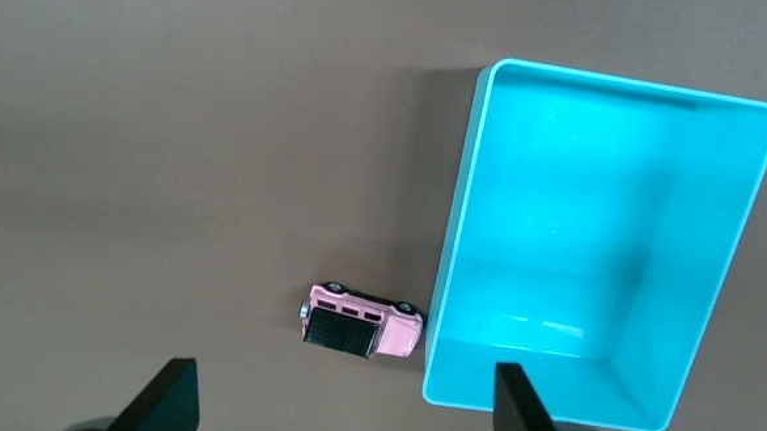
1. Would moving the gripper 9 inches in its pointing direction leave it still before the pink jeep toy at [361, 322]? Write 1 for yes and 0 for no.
1
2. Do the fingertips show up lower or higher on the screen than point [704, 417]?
higher
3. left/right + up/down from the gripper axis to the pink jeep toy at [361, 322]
left: 0.3 inches, down: 4.8 inches
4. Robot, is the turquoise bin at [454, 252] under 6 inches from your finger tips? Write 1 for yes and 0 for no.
0
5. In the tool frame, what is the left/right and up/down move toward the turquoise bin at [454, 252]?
right: 2.8 inches, down: 1.0 inches
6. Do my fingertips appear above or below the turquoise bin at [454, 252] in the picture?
below
